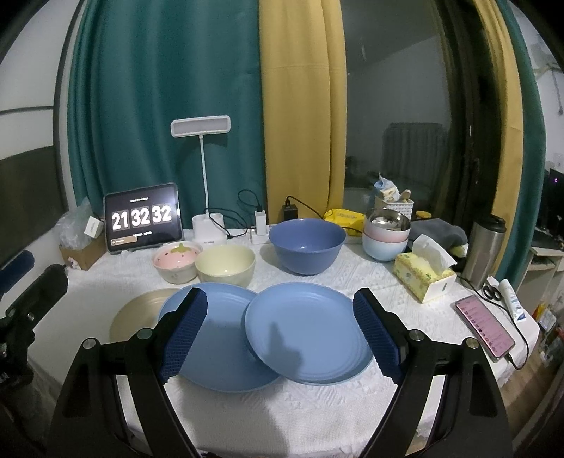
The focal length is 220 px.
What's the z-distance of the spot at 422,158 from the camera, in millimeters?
1033 mm.
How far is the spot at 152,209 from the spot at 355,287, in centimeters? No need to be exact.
57 cm.
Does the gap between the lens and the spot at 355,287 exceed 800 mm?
No.
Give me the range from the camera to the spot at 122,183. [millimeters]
559 mm.
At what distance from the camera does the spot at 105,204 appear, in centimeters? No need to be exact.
49 cm.
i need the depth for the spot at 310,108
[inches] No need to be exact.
19 in.
